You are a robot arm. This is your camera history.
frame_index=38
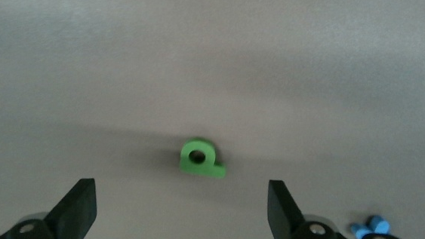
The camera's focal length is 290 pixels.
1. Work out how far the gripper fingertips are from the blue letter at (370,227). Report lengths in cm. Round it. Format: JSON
{"estimate_cm": 15}
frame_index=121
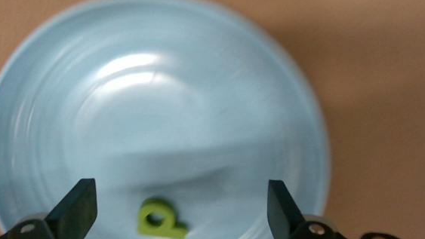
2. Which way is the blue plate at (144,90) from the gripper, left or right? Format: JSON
{"estimate": "left"}
